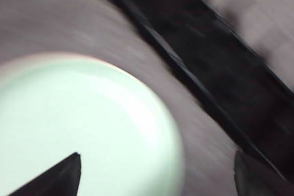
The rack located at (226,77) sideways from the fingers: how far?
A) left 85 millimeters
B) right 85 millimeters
B
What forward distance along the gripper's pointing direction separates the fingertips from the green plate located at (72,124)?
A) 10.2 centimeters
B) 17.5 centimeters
B
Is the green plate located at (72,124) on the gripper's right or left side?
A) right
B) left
B
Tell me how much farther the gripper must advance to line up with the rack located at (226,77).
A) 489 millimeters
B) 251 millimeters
B
